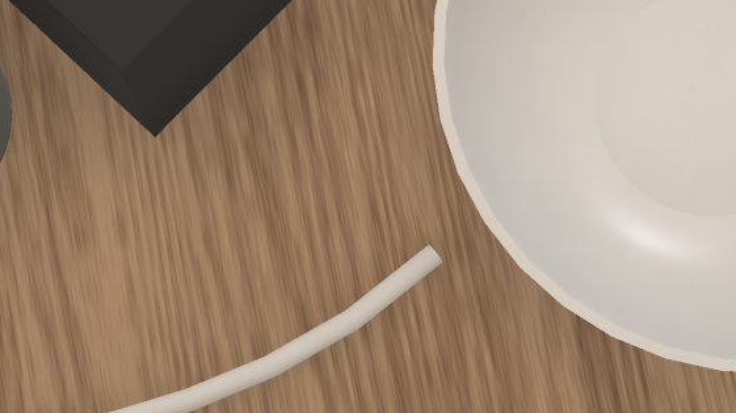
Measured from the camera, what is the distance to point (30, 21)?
483 millimetres

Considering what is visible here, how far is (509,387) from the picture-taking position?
464mm

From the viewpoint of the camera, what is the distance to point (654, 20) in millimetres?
480

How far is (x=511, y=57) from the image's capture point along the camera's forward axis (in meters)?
0.46

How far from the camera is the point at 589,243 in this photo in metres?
0.46

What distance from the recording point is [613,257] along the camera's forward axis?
0.46 metres

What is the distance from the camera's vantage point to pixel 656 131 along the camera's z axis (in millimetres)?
474

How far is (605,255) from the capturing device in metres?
0.46

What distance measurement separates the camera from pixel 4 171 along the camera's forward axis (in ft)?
1.56
